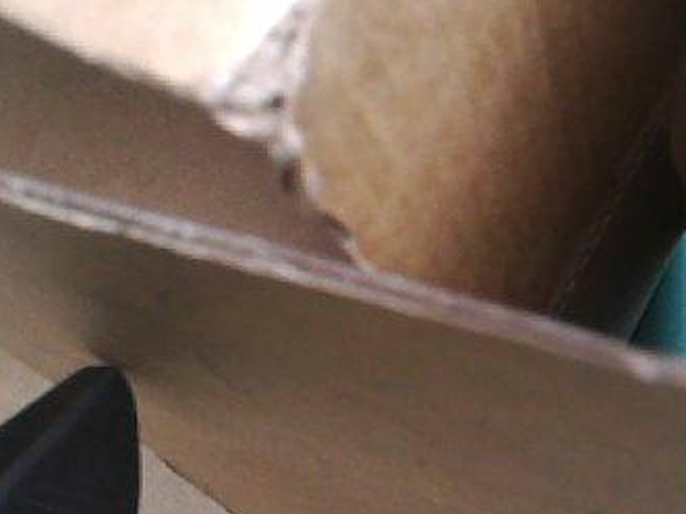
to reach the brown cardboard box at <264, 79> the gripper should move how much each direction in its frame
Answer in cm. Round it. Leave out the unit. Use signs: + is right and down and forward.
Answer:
[-1, -5, -4]
